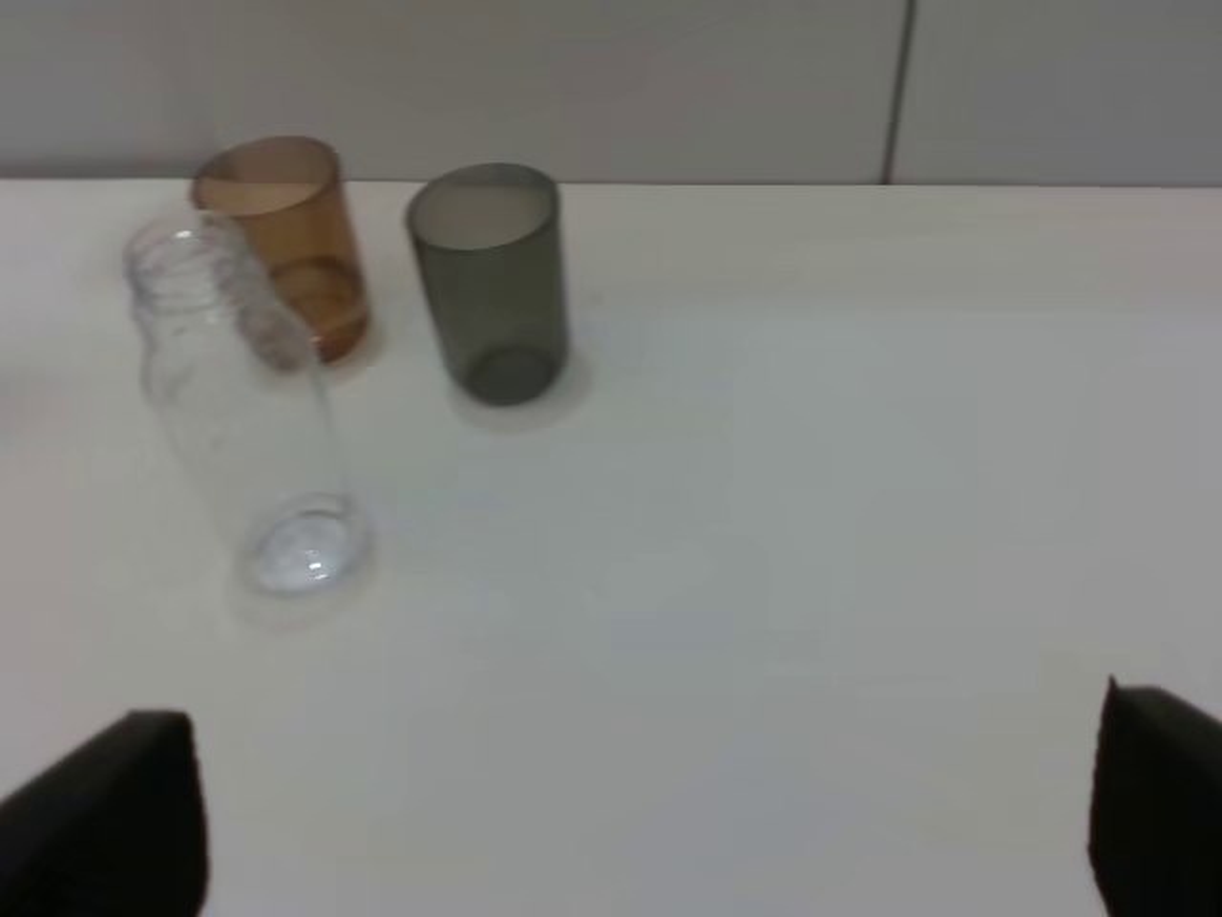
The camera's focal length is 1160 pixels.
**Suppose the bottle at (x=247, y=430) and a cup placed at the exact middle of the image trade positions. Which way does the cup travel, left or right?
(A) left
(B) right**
A

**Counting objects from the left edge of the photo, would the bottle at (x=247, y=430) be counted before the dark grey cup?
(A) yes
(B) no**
A

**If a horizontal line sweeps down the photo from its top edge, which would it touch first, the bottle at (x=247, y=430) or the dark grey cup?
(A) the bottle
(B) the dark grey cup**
B

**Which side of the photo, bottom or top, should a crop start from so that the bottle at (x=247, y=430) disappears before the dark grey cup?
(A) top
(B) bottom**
B

